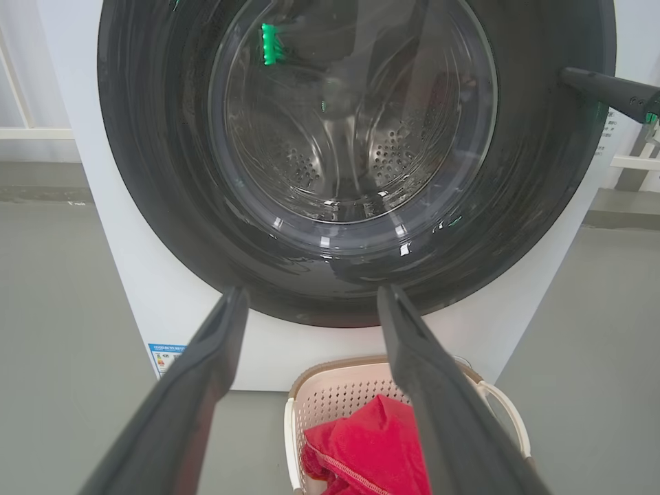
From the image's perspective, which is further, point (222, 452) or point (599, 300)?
point (599, 300)

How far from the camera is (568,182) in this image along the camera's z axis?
375 millimetres

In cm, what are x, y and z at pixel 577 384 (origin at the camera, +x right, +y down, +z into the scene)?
(53.3, 29.6, 71.4)

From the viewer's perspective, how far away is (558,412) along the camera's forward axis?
2.120 ft

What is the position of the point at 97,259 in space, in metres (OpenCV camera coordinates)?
(-0.615, 0.032, 0.851)

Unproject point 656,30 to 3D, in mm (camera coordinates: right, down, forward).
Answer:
(294, -197, 303)

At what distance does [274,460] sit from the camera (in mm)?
496

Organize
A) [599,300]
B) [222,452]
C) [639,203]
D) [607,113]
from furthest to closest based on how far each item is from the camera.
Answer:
[639,203], [599,300], [222,452], [607,113]

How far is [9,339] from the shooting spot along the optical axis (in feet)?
2.00

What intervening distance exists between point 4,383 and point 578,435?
1.05m

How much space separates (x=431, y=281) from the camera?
0.45 m

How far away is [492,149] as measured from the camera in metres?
0.39

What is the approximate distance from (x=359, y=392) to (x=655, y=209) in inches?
61.16

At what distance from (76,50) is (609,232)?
1.72 m

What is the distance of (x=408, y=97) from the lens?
1.269 ft

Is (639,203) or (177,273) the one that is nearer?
(177,273)

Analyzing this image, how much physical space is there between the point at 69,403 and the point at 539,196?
2.505ft

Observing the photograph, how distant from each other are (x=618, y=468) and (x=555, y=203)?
0.53 meters

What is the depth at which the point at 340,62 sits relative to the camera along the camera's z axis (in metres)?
0.36

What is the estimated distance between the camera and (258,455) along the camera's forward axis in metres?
0.50

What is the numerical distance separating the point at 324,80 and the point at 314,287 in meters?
0.25

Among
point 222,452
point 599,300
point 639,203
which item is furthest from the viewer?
point 639,203
